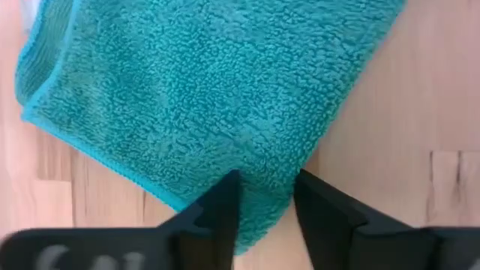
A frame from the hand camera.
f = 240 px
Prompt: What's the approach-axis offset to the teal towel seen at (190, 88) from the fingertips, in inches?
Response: Approximately 0.4 inches.

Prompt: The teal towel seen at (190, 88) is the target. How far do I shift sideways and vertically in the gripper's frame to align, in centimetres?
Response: 3.3 centimetres left and 3.9 centimetres up.

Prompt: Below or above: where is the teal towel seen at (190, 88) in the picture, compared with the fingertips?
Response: Above.

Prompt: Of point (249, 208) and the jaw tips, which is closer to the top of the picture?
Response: The jaw tips.

